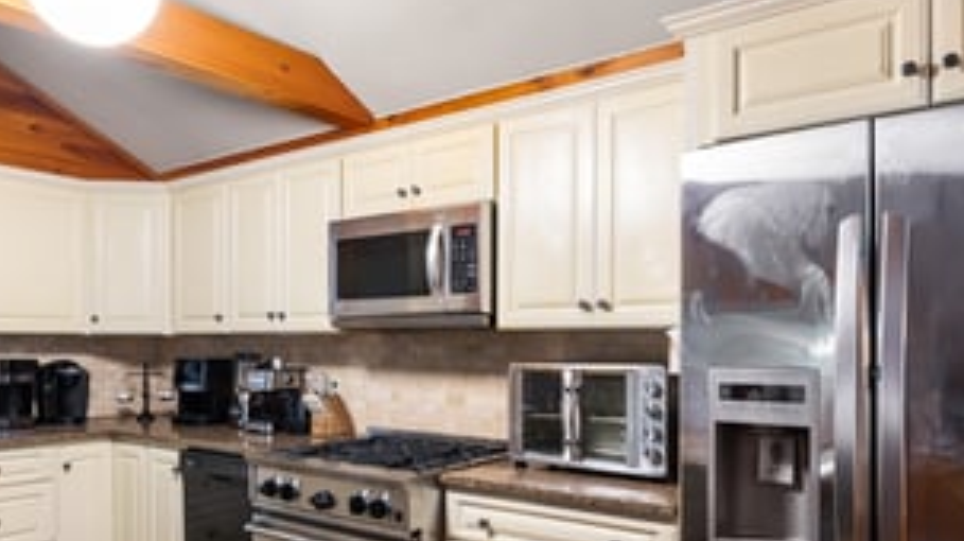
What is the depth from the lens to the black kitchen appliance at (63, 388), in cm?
398.4
